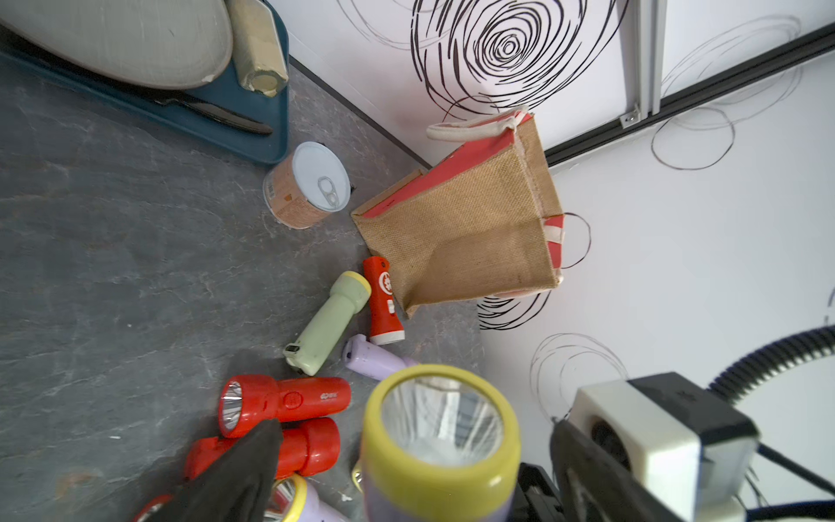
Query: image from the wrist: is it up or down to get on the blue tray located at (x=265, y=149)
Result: up
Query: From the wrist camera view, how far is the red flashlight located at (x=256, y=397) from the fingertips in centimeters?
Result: 20.0
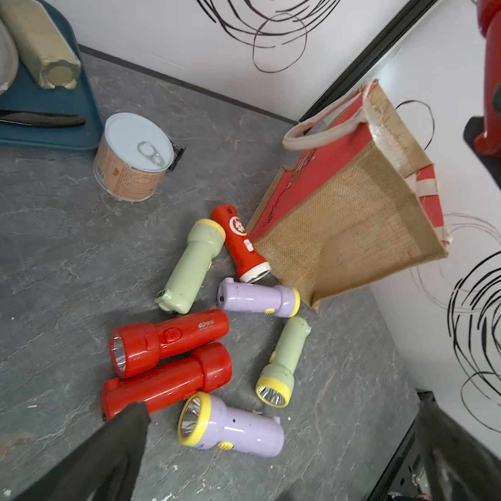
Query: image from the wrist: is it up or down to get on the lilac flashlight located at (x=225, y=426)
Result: down
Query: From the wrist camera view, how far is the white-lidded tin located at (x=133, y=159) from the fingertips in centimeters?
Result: 31.2
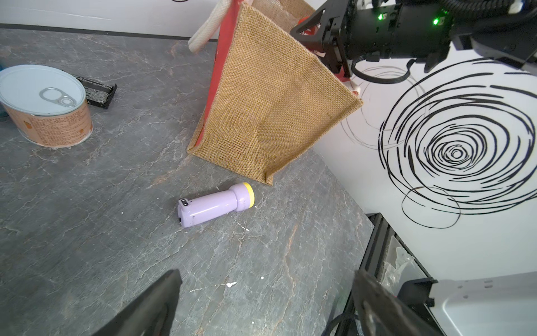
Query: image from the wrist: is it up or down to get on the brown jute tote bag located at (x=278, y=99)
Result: up
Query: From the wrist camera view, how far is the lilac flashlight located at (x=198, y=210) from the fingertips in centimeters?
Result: 21.1
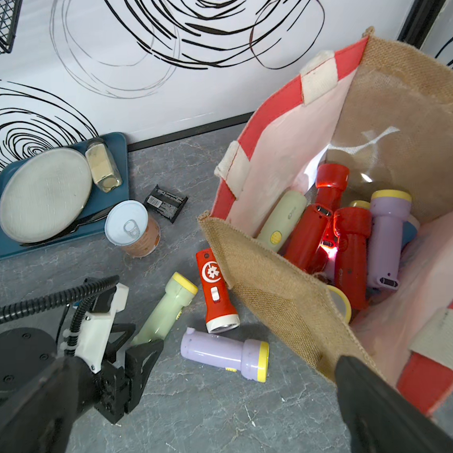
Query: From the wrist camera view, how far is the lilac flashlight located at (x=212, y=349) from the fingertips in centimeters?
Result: 29.2
